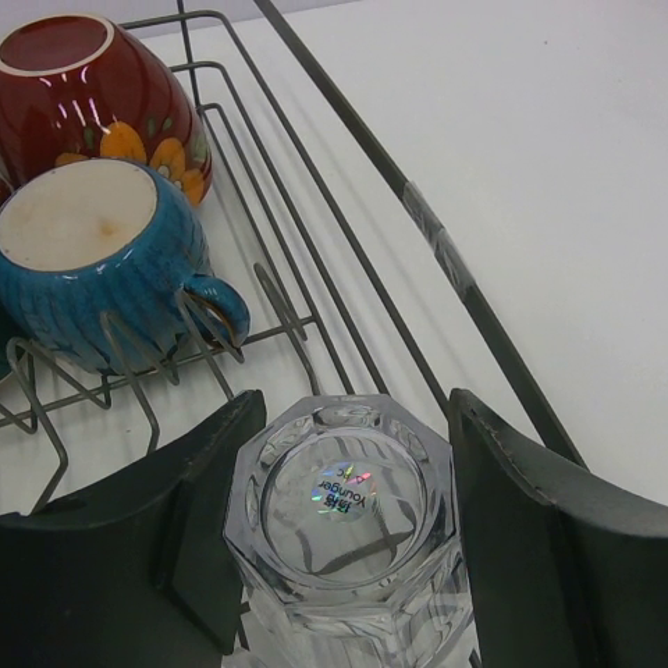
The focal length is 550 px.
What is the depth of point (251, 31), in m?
0.46
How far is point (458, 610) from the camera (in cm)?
11.6
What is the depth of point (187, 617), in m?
0.08
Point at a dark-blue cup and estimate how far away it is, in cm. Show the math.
Location: (99, 235)
Edge pixels: (21, 326), (201, 226)
Span in the image = √((201 - 21)² + (326 - 226)²) = 206 px
Actual span ≈ 8.0 cm
Depth = focal length · actual span / span in the image = 550 · 8.0 / 206 = 21.4 cm
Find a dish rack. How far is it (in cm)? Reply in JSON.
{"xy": [281, 230], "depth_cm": 32.7}
